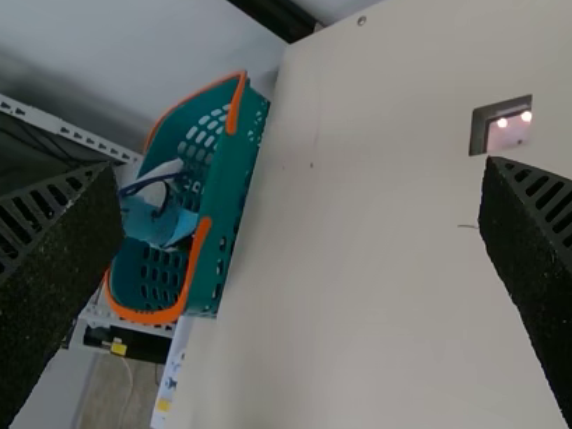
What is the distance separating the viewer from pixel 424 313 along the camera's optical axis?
48.4cm

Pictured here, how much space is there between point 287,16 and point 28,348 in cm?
76.8

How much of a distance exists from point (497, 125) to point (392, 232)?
0.477 feet

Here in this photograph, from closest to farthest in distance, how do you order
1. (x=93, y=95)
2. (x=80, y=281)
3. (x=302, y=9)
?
(x=80, y=281) < (x=302, y=9) < (x=93, y=95)

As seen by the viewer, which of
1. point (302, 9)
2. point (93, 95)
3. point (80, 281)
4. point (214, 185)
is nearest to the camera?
point (80, 281)

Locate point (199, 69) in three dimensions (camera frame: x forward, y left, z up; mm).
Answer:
(1077, 168, 285)

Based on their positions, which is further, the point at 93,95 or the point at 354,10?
the point at 93,95

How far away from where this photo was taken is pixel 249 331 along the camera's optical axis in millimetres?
673

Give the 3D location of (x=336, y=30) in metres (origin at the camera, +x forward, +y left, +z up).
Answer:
(0.748, -0.070, 0.257)

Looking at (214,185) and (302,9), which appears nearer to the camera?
(214,185)

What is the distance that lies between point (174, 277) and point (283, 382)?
1.309ft

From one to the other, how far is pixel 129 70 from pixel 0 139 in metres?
0.37

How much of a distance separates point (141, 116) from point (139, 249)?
0.55 m

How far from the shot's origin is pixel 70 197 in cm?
10.4

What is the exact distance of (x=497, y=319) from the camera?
0.43 meters

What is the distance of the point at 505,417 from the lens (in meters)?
0.40

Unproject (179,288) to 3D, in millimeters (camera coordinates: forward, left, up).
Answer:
(937, 174, -122)

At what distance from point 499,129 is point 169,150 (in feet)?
2.10

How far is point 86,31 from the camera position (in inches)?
40.85

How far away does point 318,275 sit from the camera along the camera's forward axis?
2.006ft

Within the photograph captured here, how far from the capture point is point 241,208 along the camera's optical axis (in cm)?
77.1

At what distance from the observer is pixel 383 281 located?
20.99 inches

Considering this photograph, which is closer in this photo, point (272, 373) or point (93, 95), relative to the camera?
point (272, 373)
